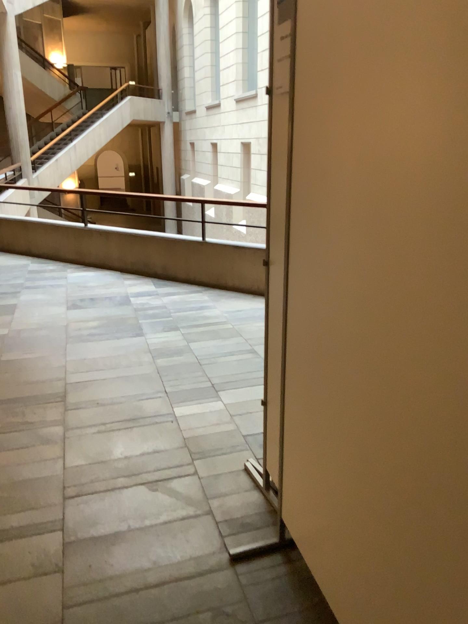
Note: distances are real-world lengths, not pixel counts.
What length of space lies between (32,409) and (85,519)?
3.56ft

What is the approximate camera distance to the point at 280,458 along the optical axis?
1918mm

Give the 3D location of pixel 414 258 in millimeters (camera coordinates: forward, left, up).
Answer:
(1004, -348, 101)

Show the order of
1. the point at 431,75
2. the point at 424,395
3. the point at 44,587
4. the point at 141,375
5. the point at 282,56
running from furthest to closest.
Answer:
the point at 141,375, the point at 44,587, the point at 282,56, the point at 424,395, the point at 431,75

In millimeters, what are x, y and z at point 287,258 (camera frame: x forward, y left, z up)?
(1722, -175, 173)

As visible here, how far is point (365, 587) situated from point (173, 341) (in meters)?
2.89

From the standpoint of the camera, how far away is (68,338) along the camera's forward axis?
13.5 ft

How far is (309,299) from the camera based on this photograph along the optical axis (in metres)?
1.51

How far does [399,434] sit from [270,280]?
37.0 inches

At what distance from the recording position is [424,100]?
3.06 ft

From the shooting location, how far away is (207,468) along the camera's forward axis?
2.47m

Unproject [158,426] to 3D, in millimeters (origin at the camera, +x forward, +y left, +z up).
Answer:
(2840, 421, -640)

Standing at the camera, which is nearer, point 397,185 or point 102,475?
point 397,185

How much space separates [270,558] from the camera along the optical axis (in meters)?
1.93

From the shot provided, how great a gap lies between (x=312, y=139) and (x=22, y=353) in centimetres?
312

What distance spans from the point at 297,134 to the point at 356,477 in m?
0.98

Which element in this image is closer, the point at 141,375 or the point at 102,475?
the point at 102,475

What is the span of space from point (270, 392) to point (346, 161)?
3.46 feet

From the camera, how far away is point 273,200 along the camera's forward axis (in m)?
1.83

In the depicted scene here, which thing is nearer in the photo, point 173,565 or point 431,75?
point 431,75

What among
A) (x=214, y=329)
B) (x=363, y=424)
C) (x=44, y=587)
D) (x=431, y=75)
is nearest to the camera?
(x=431, y=75)

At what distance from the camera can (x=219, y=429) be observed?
2.81 meters

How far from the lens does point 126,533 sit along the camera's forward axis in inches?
81.3
